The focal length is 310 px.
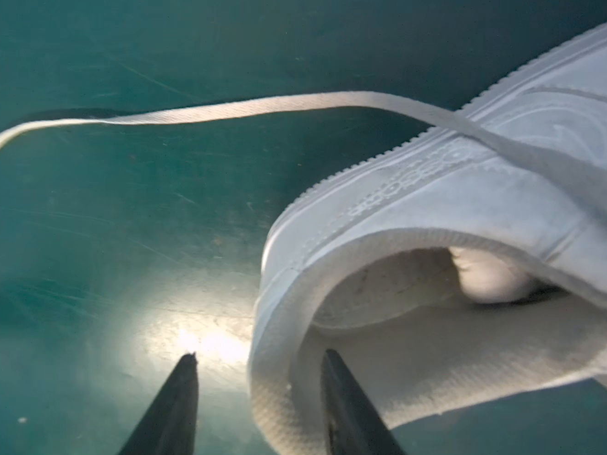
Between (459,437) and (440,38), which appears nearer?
(440,38)

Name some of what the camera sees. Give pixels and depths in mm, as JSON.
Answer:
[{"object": "sneaker", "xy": [478, 188], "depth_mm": 109}]

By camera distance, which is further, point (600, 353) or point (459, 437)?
point (459, 437)

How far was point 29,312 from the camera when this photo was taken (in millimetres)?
227

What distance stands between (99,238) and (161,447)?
0.185 m

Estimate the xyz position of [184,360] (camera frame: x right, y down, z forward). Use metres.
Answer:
(-0.036, 0.037, 0.091)

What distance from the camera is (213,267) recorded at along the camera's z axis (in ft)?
0.685

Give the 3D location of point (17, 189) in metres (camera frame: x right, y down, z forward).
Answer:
(-0.216, -0.026, 0.199)

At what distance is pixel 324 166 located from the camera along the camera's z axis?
0.615ft

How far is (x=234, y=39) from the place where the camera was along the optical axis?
0.556ft

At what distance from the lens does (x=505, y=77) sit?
0.171 metres

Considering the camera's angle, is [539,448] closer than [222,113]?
No

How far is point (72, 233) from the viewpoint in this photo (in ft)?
0.678

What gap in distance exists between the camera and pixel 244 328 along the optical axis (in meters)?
0.220

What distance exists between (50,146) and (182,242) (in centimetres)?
11.6

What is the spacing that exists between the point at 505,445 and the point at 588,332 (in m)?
0.161

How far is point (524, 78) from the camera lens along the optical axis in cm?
16.5
